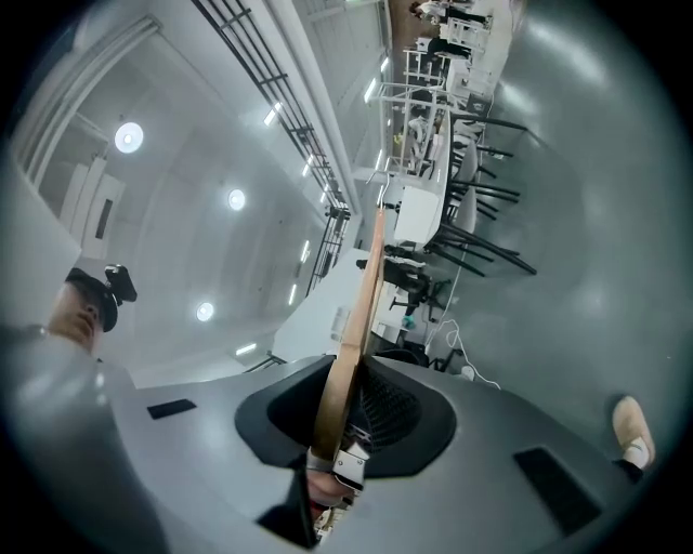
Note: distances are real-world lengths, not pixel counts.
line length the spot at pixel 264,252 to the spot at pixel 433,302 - 6.1 metres
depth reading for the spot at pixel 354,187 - 4.4 metres
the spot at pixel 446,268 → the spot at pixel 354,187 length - 3.5 metres
